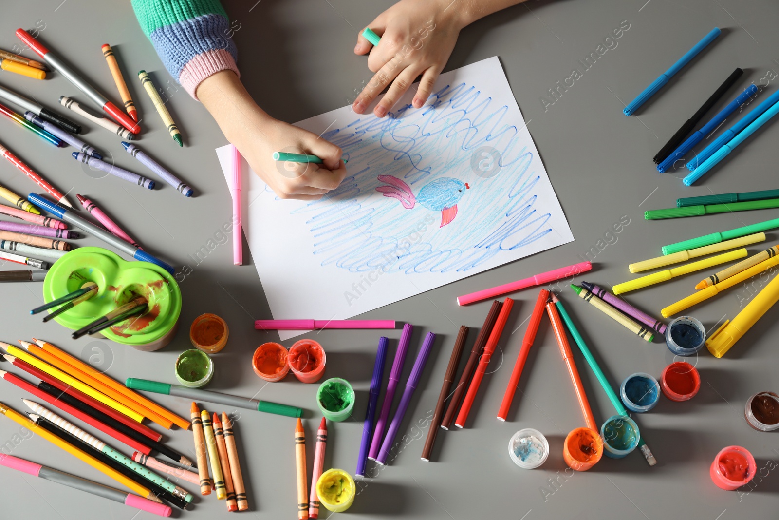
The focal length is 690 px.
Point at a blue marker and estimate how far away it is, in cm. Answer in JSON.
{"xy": [97, 231], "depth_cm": 66.5}
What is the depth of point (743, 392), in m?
0.629
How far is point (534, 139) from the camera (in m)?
0.709
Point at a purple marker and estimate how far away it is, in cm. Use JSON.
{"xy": [372, 405], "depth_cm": 61.7}
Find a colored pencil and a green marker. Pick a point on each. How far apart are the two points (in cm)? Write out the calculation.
Colored pencil: at (120, 387), depth ≈ 62.6 cm
Green marker: at (212, 397), depth ≈ 62.1 cm
Gap across the image ≈ 8.5 cm
Depth gap = 62.6 − 62.1 = 0.5 cm
Straight-line distance = √(gap across the image² + depth gap²) = √(8.5² + 0.5²) = 8.5 cm
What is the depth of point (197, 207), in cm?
68.5
